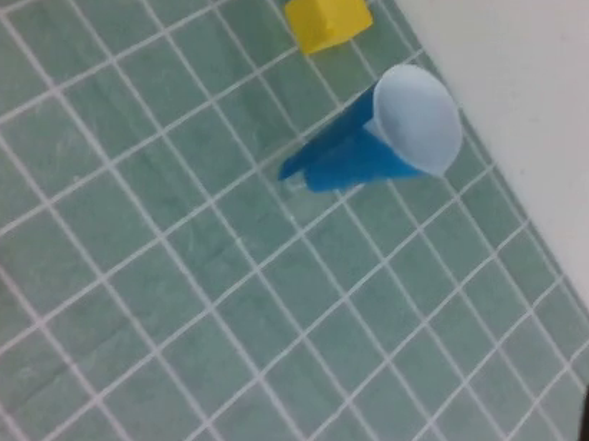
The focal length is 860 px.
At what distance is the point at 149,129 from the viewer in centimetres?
50.1

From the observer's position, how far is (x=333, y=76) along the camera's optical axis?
58.2 centimetres

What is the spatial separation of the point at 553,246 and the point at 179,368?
319 millimetres

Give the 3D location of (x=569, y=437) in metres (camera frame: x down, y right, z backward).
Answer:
(0.157, 0.199, -0.634)

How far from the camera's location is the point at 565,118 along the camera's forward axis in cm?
58.7

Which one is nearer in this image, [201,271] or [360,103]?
[360,103]

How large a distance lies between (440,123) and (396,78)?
0.03 m

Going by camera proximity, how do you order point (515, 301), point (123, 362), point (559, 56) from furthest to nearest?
point (515, 301) → point (559, 56) → point (123, 362)

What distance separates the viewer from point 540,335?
63.9cm

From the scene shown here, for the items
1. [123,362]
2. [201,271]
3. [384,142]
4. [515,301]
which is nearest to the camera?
[384,142]

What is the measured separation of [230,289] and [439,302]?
0.530ft

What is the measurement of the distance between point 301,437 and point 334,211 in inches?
5.67

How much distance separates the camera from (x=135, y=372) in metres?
0.47

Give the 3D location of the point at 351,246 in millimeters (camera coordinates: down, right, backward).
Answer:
(17, 37, -564)

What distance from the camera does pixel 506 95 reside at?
0.61m

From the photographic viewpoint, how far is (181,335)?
488 millimetres

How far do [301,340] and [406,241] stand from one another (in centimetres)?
11.0

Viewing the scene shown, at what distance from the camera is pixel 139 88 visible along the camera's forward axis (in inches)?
19.78

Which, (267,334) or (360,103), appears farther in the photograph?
(267,334)

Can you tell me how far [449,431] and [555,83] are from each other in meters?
0.24

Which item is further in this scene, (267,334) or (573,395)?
(573,395)

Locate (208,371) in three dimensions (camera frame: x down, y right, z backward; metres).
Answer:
(0.086, -0.049, -0.493)

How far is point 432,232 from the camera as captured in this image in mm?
603
